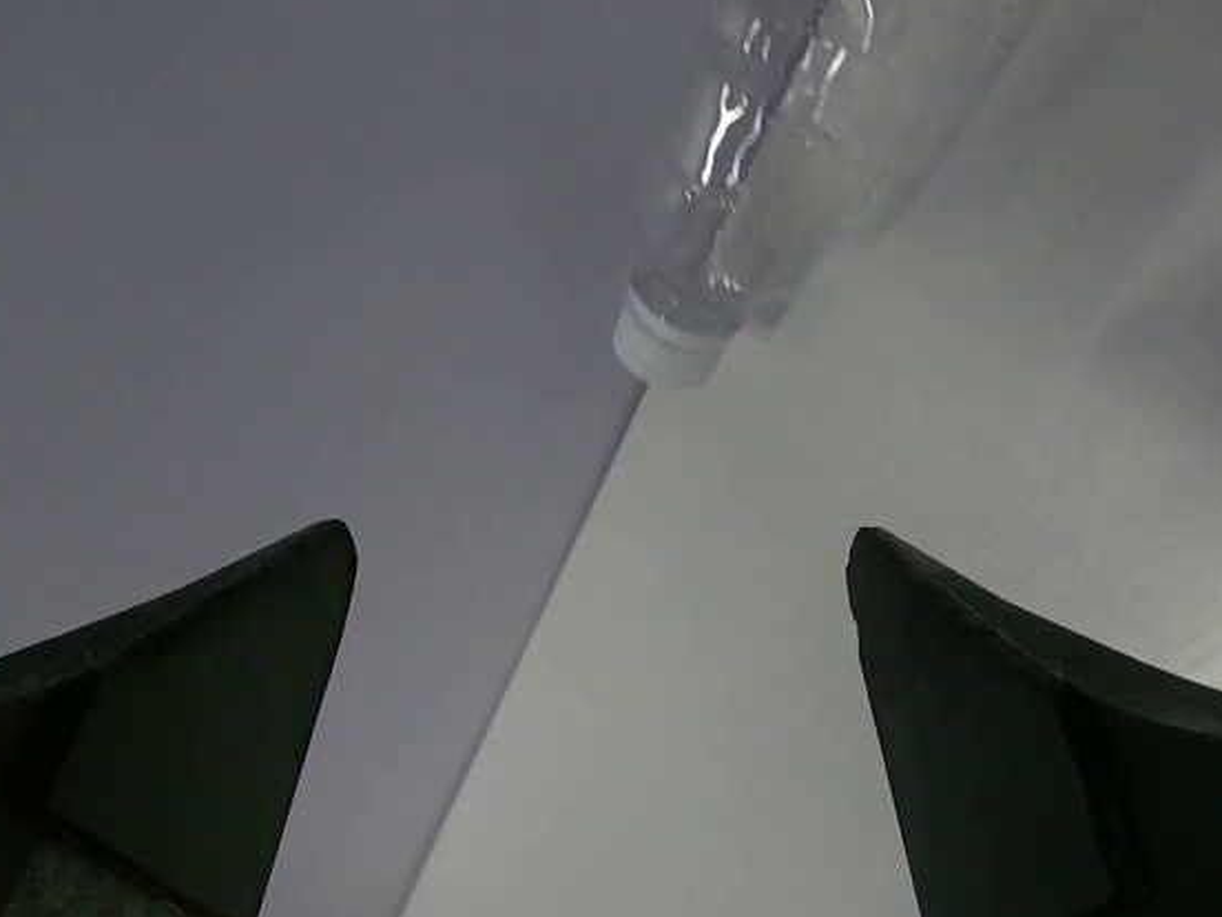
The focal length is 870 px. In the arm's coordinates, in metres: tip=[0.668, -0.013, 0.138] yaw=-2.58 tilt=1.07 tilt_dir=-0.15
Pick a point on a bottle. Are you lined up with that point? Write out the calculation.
Bottle: at (879, 27)
Where the gripper would land, going straight down: (946, 456)
Offset right in the picture ≈ -0.024 m
Offset up in the picture ≈ 0.097 m
Picture right, in the arm's axes = (cos(yaw), sin(yaw)) = (cos(-2.58), sin(-2.58)) = (-0.846, -0.533)
Picture up, in the arm's axes = (-sin(yaw), cos(yaw)) = (0.533, -0.846)
Move = offset right × picture right + offset up × picture up = -0.024 × (-0.846, -0.533) + 0.097 × (0.533, -0.846) = (0.072, -0.069) m
New position = tip + move = (0.668, -0.013) + (0.072, -0.069) = (0.740, -0.082) m
Distance to move = √(0.072² + (-0.069)²) = 0.100 m
Lined up (within 0.02 m)? 0.100 ≥ 0.02, so no
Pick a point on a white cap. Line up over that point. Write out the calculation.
White cap: at (667, 355)
Where the gripper would land, going straight down: (946, 456)
Offset right in the picture ≈ -0.059 m
Offset up in the picture ≈ 0.019 m
Picture right, in the arm's axes = (cos(yaw), sin(yaw)) = (cos(-2.58), sin(-2.58)) = (-0.846, -0.533)
Picture up, in the arm's axes = (-sin(yaw), cos(yaw)) = (0.533, -0.846)
Move = offset right × picture right + offset up × picture up = -0.059 × (-0.846, -0.533) + 0.019 × (0.533, -0.846) = (0.060, 0.015) m
New position = tip + move = (0.668, -0.013) + (0.060, 0.015) = (0.728, 0.002) m
Distance to move = √(0.060² + 0.015²) = 0.062 m
Lined up before moving (within 0.02 m)? 0.062 ≥ 0.02, so no
